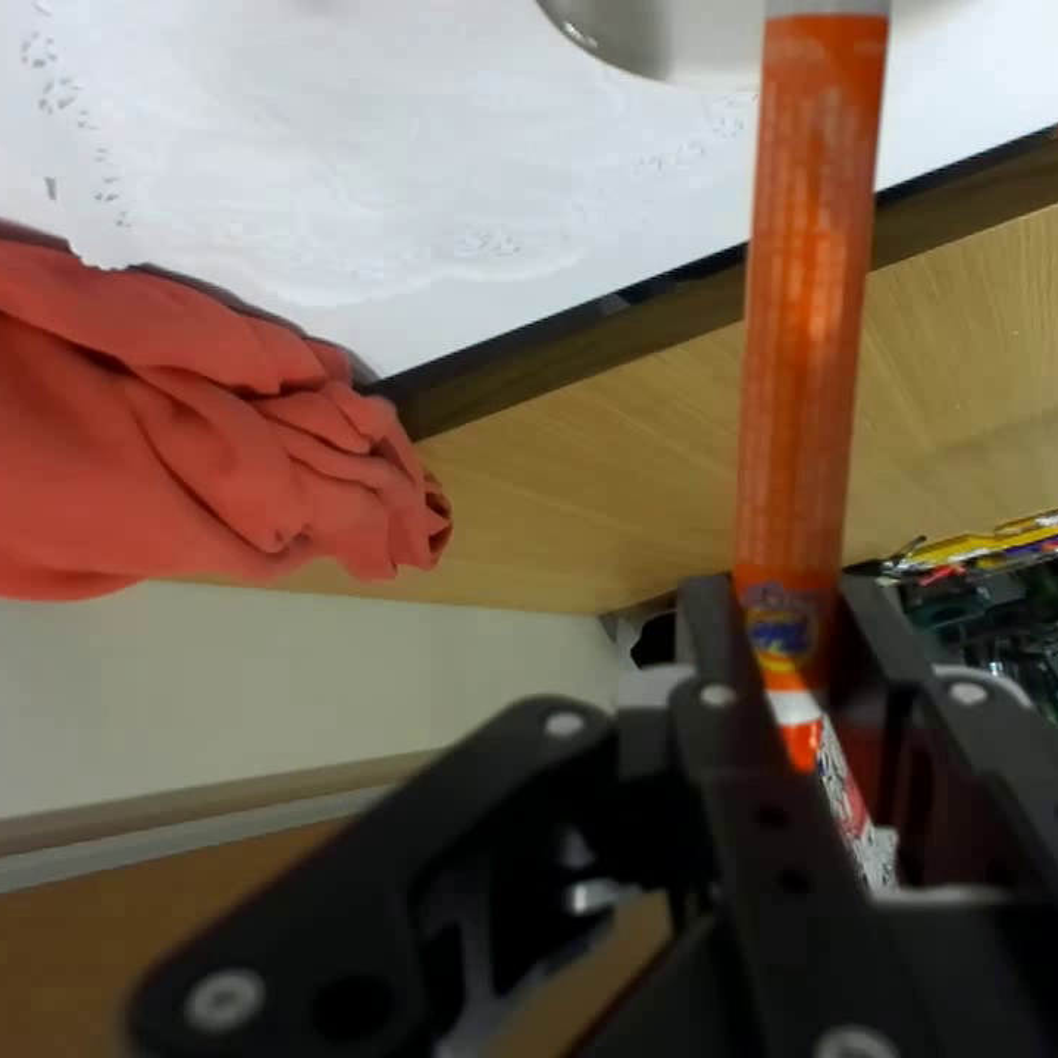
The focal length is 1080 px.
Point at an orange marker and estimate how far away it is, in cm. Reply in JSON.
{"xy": [823, 46], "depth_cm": 13.3}
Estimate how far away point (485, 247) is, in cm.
43.0
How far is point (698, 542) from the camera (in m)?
1.183
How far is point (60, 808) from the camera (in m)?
0.683
